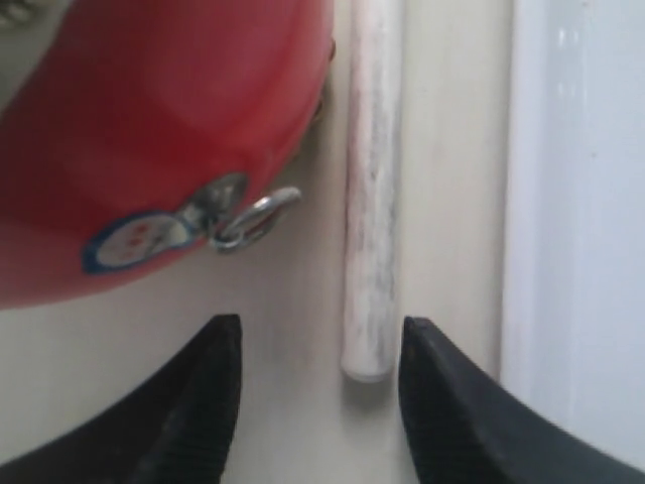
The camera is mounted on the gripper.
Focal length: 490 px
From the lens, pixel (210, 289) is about 0.151 m away.
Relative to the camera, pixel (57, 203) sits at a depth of 0.070 m.
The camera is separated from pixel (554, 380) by 0.122 m.
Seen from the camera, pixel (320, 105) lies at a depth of 0.143 m.
